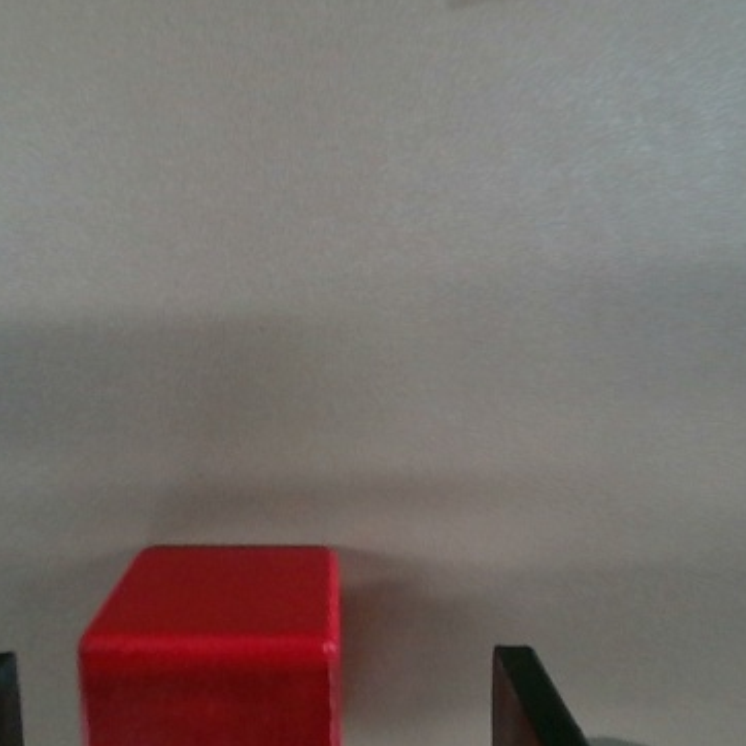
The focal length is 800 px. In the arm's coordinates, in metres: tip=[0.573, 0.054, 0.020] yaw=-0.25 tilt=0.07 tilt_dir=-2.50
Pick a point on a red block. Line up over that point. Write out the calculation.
Red block: pixel (207, 695)
Where the gripper would land: (261, 665)
Offset right in the picture ≈ -0.008 m
Offset up in the picture ≈ 0.004 m
Picture right, in the arm's axes = (cos(yaw), sin(yaw)) = (cos(-0.25), sin(-0.25)) = (0.969, -0.247)
Picture up, in the arm's axes = (-sin(yaw), cos(yaw)) = (0.247, 0.969)
Move = offset right · picture right + offset up · picture up = -0.008 · (0.969, -0.247) + 0.004 · (0.247, 0.969) = (-0.007, 0.006) m
Target = tip + move = (0.573, 0.054) + (-0.007, 0.006) = (0.566, 0.060) m
Distance to move = √((-0.007)² + 0.006²) = 0.009 m
Lined up to begin with (within 0.02 m)? 0.009 < 0.02, so yes
